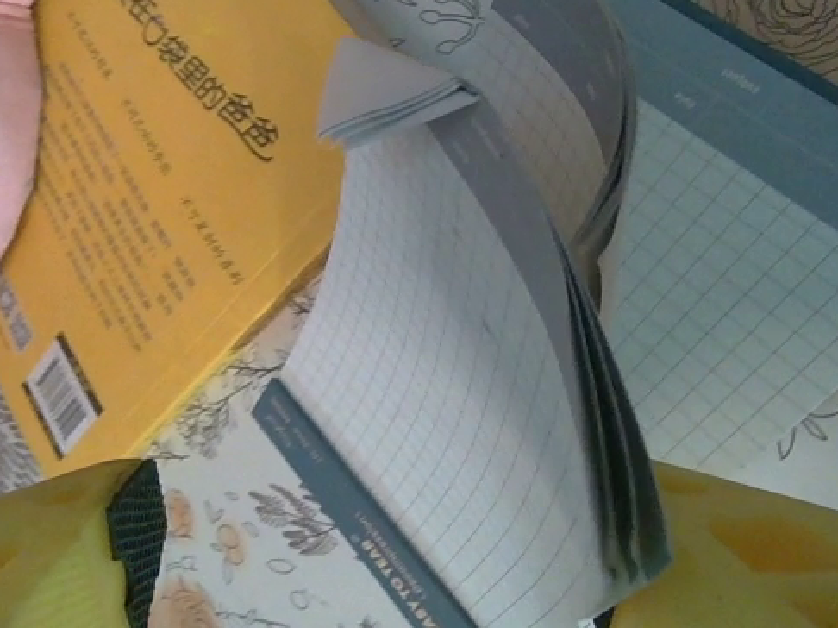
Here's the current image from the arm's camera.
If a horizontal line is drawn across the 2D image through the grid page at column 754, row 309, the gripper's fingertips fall below it.
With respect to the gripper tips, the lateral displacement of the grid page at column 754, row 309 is 0.08 m to the right.
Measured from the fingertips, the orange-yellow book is 0.13 m away.
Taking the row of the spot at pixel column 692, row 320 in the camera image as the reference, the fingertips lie below it.
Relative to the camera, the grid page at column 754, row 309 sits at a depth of 0.13 m.
